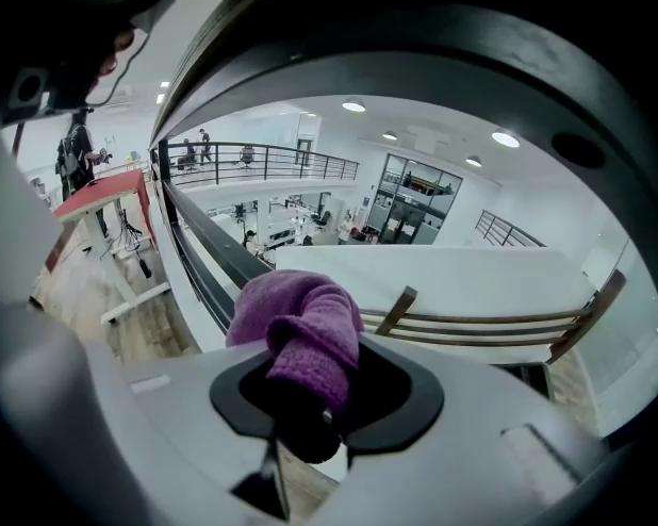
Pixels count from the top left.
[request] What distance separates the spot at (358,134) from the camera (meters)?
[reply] 5.6
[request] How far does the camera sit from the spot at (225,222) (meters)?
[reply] 6.2
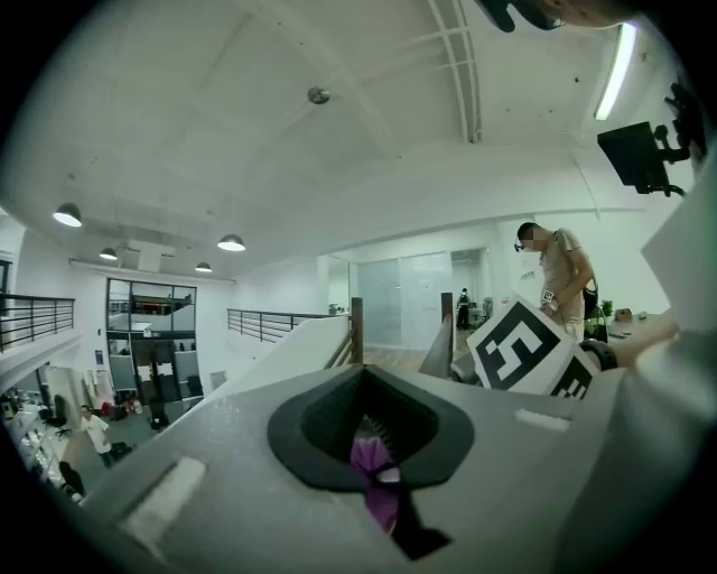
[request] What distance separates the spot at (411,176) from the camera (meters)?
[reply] 2.2
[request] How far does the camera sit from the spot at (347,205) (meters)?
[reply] 2.7
